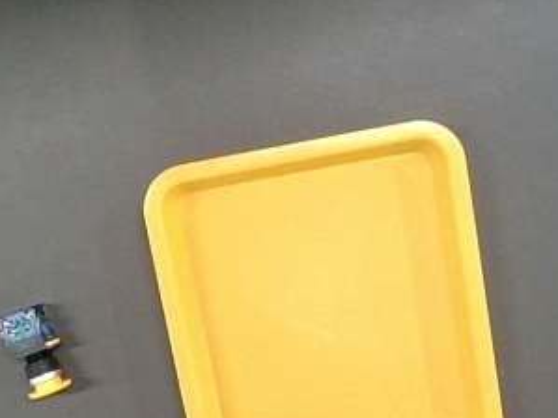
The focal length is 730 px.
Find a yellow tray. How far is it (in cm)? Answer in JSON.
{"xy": [327, 327], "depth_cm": 63.1}
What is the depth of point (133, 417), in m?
0.660
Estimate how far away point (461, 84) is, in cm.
59.3
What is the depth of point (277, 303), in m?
0.630
